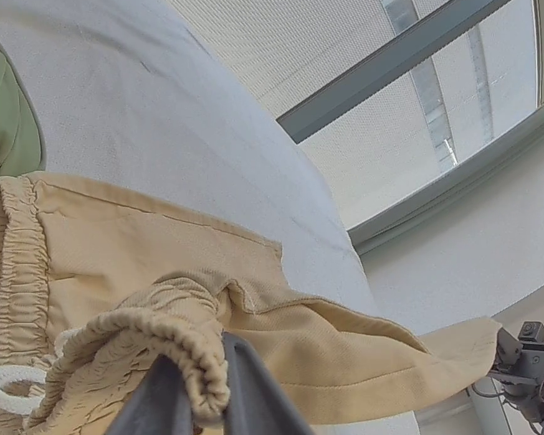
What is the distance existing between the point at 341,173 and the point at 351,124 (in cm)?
35.1

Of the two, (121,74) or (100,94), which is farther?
(121,74)

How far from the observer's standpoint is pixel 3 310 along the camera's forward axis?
0.130m

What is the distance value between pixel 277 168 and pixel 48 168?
740 millimetres

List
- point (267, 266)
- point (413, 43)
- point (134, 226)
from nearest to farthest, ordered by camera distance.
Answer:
point (134, 226) < point (267, 266) < point (413, 43)

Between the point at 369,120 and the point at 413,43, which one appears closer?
the point at 413,43

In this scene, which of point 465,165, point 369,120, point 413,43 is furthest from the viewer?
point 465,165

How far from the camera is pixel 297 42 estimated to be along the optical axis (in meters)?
1.274

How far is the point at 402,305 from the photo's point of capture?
201.6 cm

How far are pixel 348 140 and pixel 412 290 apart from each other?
40.88 inches

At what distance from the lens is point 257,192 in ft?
2.200

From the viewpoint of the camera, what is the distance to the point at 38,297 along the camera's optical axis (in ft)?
0.479

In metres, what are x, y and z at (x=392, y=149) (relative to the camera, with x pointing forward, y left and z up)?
(1.816, -0.696, 0.371)

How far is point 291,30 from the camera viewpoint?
1.222 metres

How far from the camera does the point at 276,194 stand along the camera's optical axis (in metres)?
0.783

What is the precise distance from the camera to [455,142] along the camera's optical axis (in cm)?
189.9

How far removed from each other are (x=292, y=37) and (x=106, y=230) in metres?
1.292

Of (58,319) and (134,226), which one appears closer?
(58,319)

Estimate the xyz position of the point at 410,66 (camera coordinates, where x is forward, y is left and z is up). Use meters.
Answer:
(1.349, -0.652, 0.655)

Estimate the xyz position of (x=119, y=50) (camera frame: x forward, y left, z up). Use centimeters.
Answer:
(42.1, 23.2, 26.1)

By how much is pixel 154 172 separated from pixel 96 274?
0.201 m

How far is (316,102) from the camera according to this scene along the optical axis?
1493 mm

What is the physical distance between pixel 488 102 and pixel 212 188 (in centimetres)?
196.5
